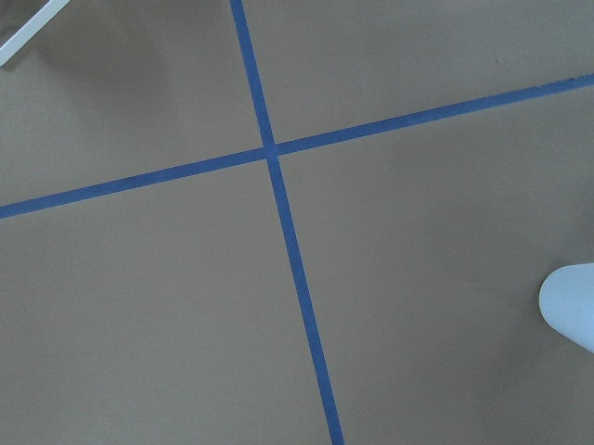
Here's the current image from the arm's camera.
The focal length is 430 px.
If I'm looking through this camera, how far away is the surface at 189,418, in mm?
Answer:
352
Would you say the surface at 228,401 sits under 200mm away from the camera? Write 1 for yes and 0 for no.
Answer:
0
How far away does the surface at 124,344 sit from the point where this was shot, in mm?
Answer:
352
